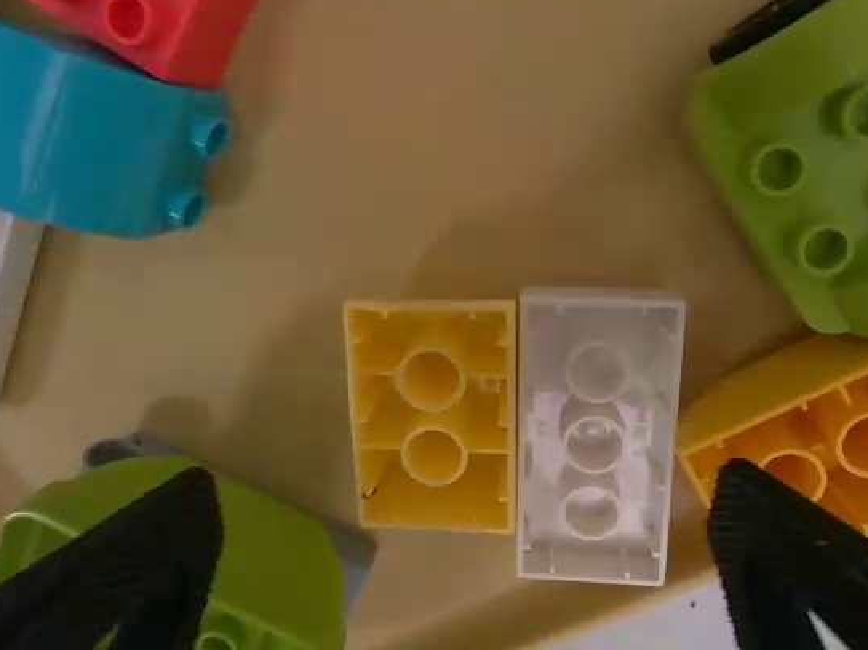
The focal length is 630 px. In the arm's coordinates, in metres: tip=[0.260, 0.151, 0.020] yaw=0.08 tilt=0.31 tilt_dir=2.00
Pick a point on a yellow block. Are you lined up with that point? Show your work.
Yellow block: at (389, 435)
Going straight down, the gripper lands at: (483, 418)
Offset right in the picture: about -0.019 m
Offset up in the picture: about -0.003 m
Picture right, in the arm's axes = (cos(yaw), sin(yaw)) = (cos(0.08), sin(0.08)) = (0.997, 0.080)
Picture up, in the arm's axes = (-sin(yaw), cos(yaw)) = (-0.080, 0.997)
Move = offset right * picture right + offset up * picture up = -0.019 * (0.997, 0.080) + (-0.003) * (-0.080, 0.997) = (-0.019, -0.005) m
Target = tip + move = (0.260, 0.151) + (-0.019, -0.005) = (0.241, 0.146) m
Length of the move = sqrt((-0.019)^2 + (-0.005)^2) = 0.01965 m
Lined up (within 0.02 m)? 0.01965 < 0.02, so yes
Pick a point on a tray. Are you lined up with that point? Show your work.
Tray: at (483, 75)
Going straight down, the gripper lands at: (483, 418)
Offset right in the picture: about -0.001 m
Offset up in the picture: about 0.068 m
Picture right, in the arm's axes = (cos(yaw), sin(yaw)) = (cos(0.08), sin(0.08)) = (0.997, 0.080)
Picture up, in the arm's axes = (-sin(yaw), cos(yaw)) = (-0.080, 0.997)
Move = offset right * picture right + offset up * picture up = -0.001 * (0.997, 0.080) + 0.068 * (-0.080, 0.997) = (-0.006, 0.068) m
Target = tip + move = (0.260, 0.151) + (-0.006, 0.068) = (0.254, 0.219) m
Length of the move = sqrt((-0.006)^2 + 0.068^2) = 0.068 m
Lined up (within 0.02 m)? 0.068 >= 0.02, so no
